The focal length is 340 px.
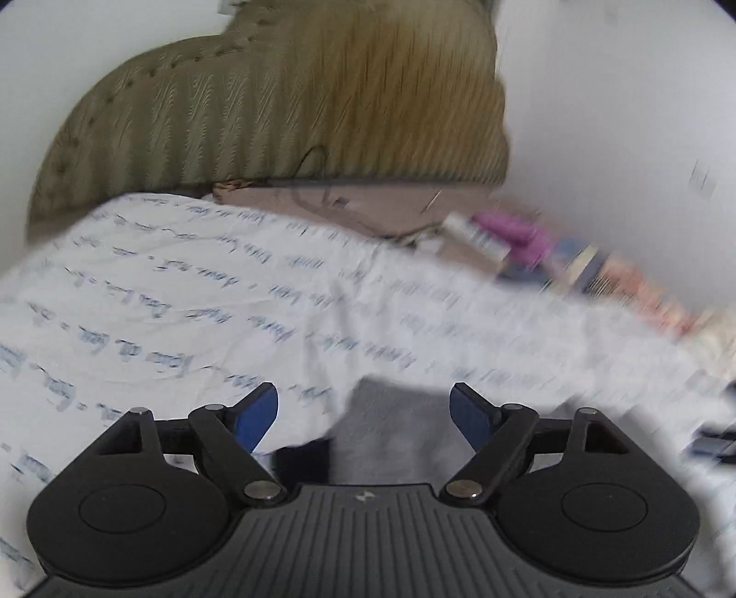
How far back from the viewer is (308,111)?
0.711 meters

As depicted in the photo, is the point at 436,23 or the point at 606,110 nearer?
the point at 436,23

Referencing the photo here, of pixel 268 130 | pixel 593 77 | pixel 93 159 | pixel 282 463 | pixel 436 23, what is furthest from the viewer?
pixel 593 77

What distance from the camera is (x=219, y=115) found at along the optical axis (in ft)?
1.868

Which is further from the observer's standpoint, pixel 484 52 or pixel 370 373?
pixel 484 52

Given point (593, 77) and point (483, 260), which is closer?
point (483, 260)

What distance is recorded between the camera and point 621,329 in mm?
534

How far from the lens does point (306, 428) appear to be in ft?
0.762

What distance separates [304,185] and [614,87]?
1.874 meters

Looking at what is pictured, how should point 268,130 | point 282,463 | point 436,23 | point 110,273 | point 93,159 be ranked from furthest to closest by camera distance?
point 436,23 > point 268,130 > point 93,159 > point 110,273 > point 282,463

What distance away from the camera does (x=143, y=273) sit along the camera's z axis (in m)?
0.304

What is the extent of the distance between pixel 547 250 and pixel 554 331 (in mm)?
440

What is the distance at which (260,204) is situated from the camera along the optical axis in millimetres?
639

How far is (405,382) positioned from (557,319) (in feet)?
1.096

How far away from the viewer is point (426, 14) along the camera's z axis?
73.2 centimetres

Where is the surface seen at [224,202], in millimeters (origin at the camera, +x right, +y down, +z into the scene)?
(-271, -200, 609)

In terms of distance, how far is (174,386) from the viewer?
0.221 metres

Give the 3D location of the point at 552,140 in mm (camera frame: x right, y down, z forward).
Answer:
(1082, -950, 1615)

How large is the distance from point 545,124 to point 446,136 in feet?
3.191

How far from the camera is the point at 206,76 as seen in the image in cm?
49.8

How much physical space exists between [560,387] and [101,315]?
1.584 feet

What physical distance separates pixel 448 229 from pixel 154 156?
653 millimetres

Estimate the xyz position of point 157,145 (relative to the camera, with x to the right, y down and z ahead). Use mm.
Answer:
(-390, -300, 511)
